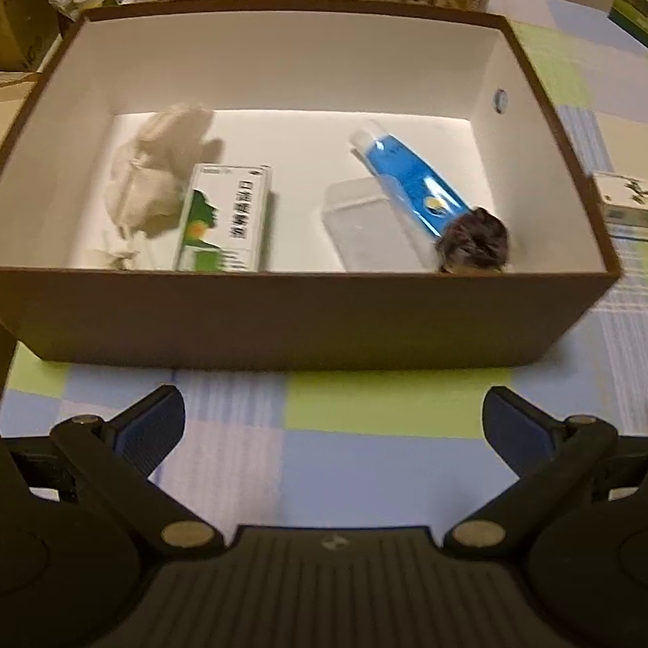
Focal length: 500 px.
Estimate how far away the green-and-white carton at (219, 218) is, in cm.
34.9
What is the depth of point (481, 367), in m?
0.313
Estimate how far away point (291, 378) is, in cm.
30.3
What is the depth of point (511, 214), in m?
0.356
